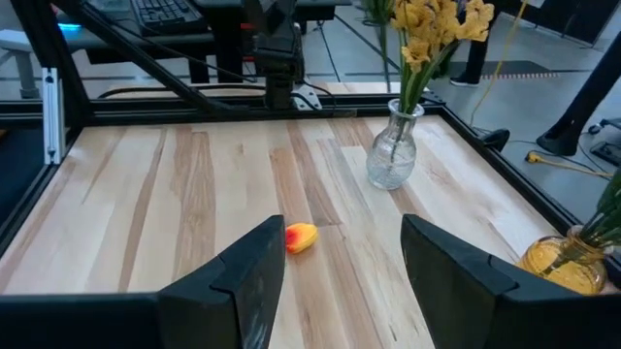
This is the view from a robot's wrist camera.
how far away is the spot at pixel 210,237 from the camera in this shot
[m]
0.41 metres

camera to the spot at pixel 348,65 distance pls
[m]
3.05 metres

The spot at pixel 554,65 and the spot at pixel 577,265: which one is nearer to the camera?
The spot at pixel 577,265

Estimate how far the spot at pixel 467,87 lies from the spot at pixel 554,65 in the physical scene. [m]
1.64 metres

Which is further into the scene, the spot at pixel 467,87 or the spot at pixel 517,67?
The spot at pixel 517,67

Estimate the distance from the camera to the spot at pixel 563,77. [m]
3.64 metres

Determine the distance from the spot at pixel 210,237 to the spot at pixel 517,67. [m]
4.52 metres

